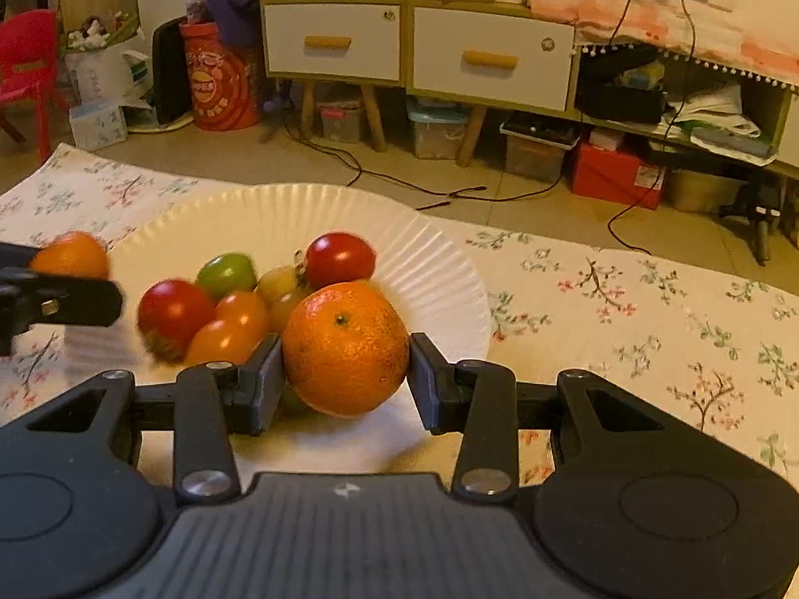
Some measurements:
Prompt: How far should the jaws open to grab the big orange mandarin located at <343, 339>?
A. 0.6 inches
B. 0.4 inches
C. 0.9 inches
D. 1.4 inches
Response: D

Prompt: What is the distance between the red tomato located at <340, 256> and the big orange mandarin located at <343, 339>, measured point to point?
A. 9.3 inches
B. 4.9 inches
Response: B

